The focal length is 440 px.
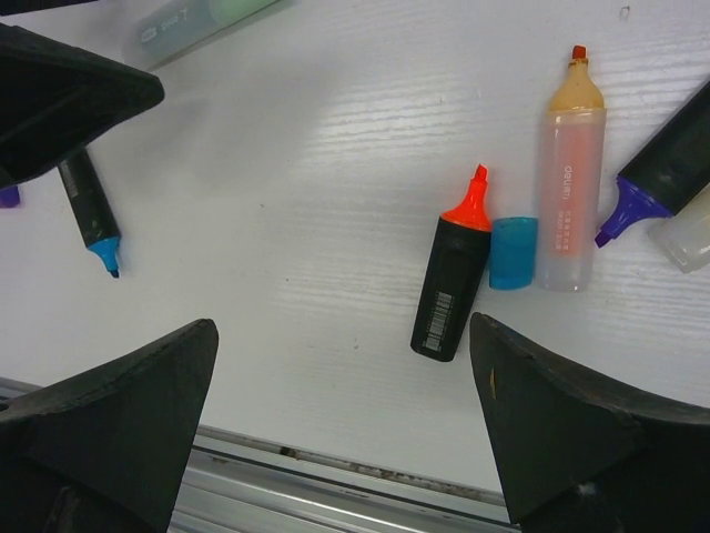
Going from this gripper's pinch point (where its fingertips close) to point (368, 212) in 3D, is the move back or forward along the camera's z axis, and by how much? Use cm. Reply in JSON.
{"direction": "forward", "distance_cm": 8.6}

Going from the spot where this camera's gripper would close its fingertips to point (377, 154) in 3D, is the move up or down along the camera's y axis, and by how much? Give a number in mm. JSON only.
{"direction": "up", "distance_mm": 78}

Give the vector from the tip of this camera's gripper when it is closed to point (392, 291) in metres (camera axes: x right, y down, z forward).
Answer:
(0.024, -0.007, 0.092)

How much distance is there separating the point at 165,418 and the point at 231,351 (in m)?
0.19

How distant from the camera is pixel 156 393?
105 millimetres

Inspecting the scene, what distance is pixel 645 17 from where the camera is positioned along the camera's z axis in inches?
6.76

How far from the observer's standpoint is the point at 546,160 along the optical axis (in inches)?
7.46

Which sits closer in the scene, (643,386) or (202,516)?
(643,386)

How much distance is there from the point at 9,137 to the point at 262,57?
4.90 inches

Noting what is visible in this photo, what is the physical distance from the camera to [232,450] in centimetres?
31.8

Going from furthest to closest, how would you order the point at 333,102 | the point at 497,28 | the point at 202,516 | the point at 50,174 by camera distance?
the point at 202,516, the point at 50,174, the point at 333,102, the point at 497,28

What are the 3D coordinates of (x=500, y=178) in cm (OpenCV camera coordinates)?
(6.8, -4.3, 20.6)

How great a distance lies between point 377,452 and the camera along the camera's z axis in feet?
0.89

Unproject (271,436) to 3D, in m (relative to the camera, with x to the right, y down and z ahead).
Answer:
(-0.059, 0.115, 0.300)

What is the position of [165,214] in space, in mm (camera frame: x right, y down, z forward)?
(-126, -36, 288)

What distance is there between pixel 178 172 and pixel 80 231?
0.297ft

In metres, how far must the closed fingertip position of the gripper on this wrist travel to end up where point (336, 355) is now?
0.12

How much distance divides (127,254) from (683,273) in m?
0.33

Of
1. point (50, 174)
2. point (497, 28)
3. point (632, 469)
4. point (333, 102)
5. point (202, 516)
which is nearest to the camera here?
point (632, 469)

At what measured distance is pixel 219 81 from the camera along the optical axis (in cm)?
25.0

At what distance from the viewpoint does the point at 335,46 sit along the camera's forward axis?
22.0 cm

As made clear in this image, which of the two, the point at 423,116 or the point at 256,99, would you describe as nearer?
the point at 423,116

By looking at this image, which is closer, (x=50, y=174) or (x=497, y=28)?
(x=497, y=28)

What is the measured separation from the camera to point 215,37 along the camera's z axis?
24.4 centimetres

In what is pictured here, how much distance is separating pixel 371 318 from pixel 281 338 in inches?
2.52

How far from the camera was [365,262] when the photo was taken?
243 mm

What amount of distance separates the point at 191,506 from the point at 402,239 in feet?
0.93
